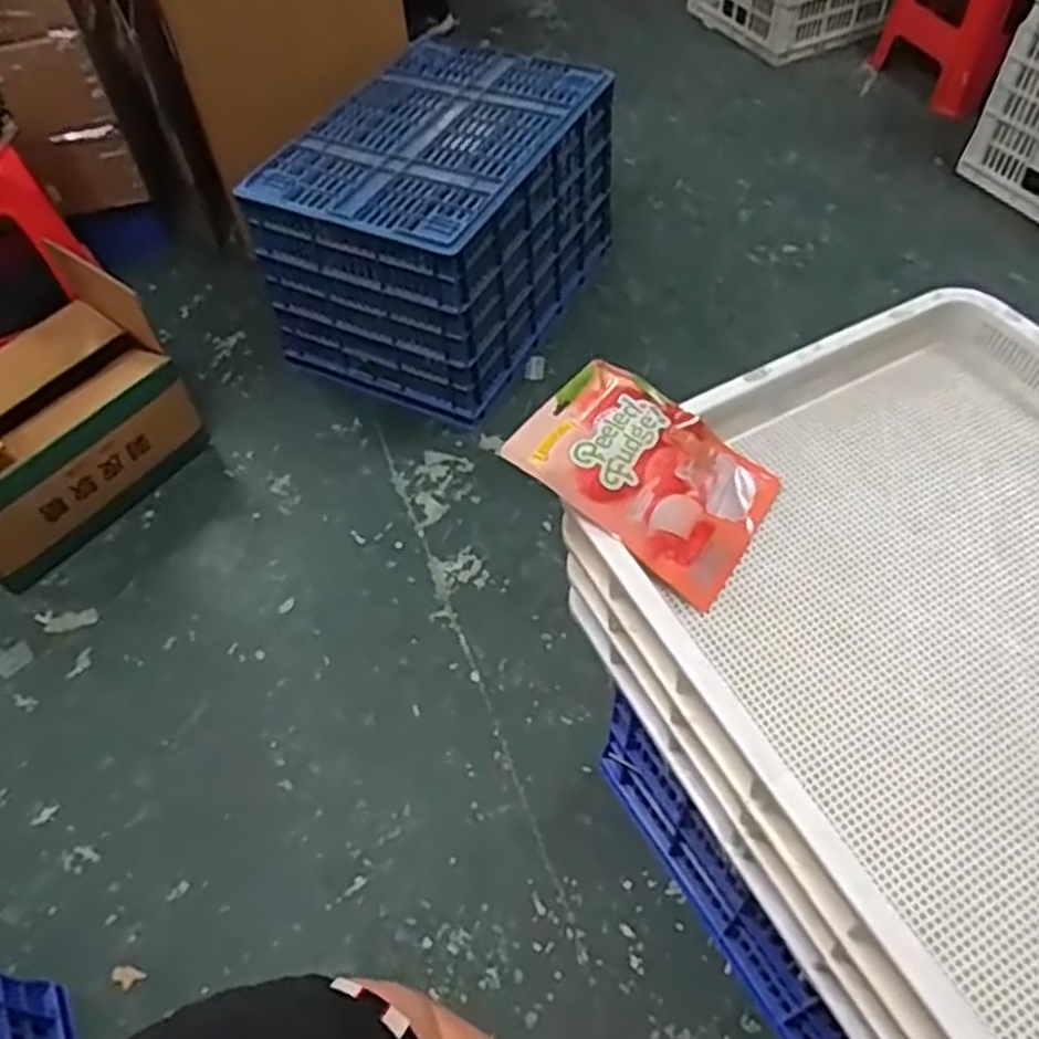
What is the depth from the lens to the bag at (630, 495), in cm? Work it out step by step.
Edges: (548, 400), (744, 554)
True size across the line of sight ≈ 21.6 cm
Apparent size = sqrt((744 - 548)^2 + (554 - 400)^2) = 249 px
Focal length ≈ 850 px
Distance = focal length * true size / apparent size = 850 * 21.6 / 249 = 73.7 cm
